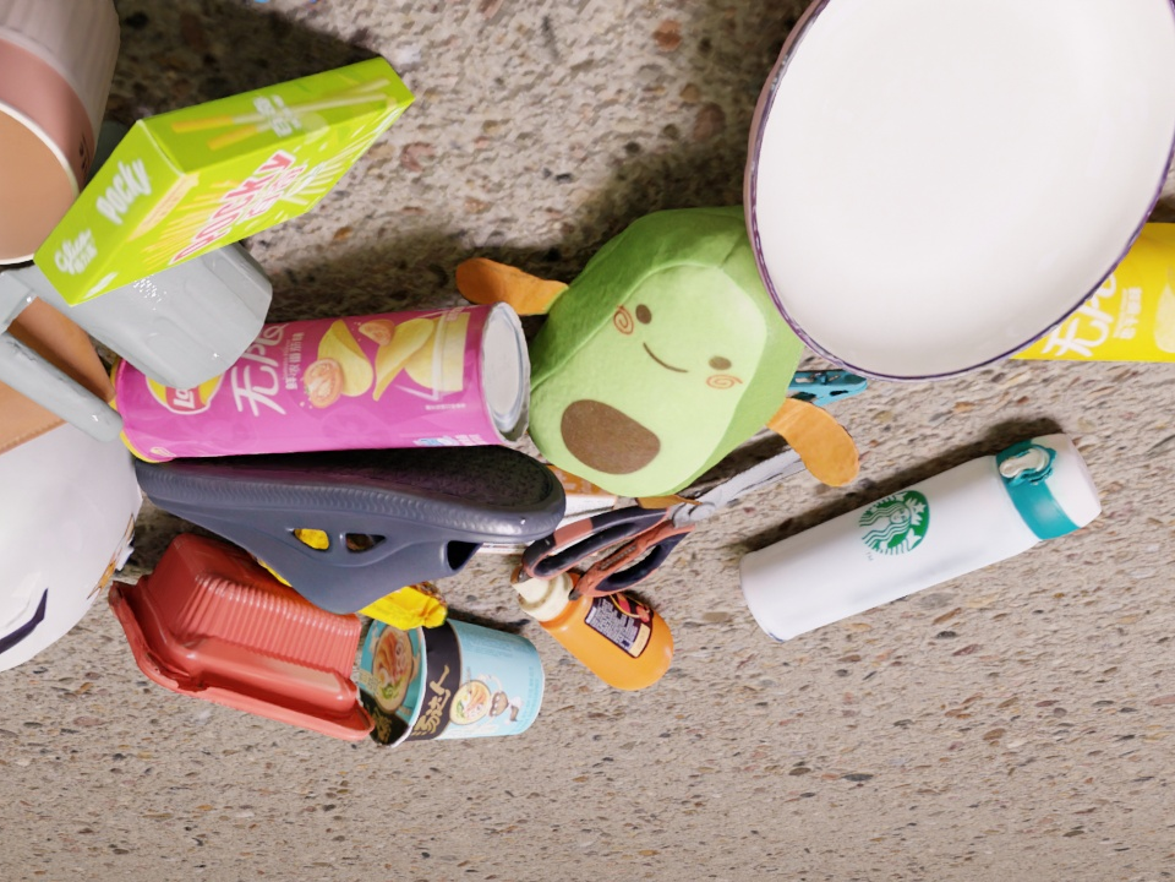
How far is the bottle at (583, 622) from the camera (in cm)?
83.9
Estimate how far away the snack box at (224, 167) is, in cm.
44.7
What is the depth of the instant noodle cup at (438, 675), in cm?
88.1
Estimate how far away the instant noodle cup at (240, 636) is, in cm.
76.4
